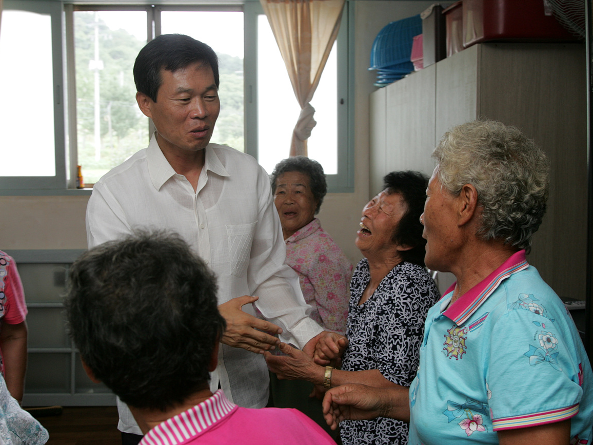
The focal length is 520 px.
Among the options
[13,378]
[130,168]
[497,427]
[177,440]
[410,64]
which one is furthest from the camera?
[410,64]

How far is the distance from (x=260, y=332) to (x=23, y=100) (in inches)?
138

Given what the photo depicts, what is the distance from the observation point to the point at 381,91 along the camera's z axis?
12.6ft

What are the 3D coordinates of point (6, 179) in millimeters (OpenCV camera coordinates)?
(-2239, -333, 3960)

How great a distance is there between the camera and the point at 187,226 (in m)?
1.48

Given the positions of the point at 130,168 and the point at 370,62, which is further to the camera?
the point at 370,62

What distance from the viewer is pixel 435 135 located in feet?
9.74

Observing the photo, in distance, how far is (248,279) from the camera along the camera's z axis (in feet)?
5.53

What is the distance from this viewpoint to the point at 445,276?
9.39ft

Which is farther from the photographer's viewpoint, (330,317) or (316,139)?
(316,139)

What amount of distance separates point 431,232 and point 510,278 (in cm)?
22

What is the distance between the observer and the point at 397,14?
4034 mm

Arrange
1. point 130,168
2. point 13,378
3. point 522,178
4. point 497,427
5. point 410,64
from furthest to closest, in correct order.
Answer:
point 410,64 > point 13,378 > point 130,168 > point 522,178 > point 497,427

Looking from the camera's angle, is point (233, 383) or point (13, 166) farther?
point (13, 166)

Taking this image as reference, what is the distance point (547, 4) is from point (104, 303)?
2288mm

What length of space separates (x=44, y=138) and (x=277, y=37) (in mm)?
1957

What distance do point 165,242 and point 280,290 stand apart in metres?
0.84

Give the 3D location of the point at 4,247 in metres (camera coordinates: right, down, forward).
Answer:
(-2.24, 0.19, 3.94)

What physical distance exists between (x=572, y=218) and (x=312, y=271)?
1284mm

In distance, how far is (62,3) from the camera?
3.89m

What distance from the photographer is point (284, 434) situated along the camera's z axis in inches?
32.8

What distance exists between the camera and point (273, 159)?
13.8 feet

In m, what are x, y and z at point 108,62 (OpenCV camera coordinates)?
(-1.47, -1.25, 4.02)
